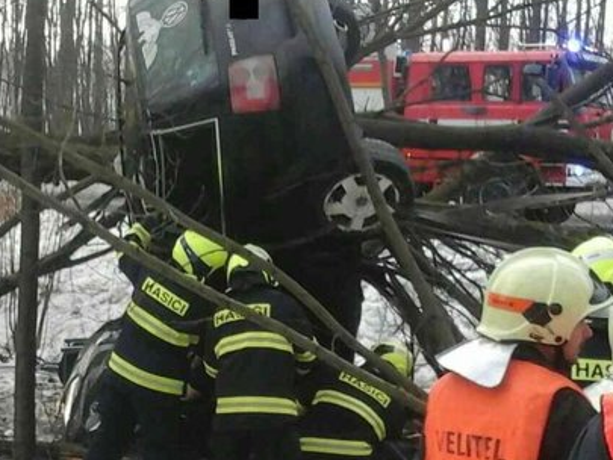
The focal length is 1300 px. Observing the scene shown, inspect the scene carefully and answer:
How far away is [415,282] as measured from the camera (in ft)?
19.2

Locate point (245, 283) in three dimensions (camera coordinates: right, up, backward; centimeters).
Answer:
(-30, -26, -637)

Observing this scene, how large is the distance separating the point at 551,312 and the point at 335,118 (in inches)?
131

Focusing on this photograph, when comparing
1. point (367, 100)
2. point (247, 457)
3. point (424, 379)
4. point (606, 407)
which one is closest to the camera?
point (606, 407)

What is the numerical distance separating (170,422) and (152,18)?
2254 mm

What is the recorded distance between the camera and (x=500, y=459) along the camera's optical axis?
3575 millimetres

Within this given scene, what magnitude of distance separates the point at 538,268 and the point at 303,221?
11.1 ft

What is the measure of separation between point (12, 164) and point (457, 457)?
5594mm

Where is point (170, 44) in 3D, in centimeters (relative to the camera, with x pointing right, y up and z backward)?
(-75, 101, -712)

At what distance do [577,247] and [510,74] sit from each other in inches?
518

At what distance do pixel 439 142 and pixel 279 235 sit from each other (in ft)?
4.39

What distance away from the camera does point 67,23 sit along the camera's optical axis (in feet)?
53.7

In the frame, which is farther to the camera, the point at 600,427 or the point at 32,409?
the point at 32,409

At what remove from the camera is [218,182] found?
693cm

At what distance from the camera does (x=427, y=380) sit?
10524mm

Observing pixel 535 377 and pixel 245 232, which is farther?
pixel 245 232

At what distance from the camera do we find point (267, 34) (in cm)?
685

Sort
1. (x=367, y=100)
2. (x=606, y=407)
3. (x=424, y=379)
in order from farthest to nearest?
(x=367, y=100) → (x=424, y=379) → (x=606, y=407)

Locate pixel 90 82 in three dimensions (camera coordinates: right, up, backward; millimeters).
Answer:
(-3231, 2201, -19322)

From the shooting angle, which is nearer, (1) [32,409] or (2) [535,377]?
(2) [535,377]

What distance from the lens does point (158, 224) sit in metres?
7.25

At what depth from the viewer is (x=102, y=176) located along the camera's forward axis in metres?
4.55

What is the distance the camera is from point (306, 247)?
23.8 ft
